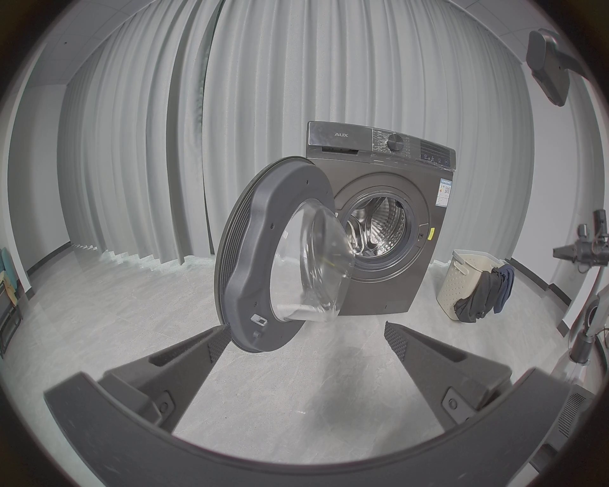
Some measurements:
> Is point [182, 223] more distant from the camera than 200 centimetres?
No
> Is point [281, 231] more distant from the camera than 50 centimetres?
No
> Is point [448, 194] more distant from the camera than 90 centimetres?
No
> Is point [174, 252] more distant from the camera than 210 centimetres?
No
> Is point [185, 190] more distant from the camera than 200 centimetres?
No
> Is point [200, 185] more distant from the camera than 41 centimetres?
Yes
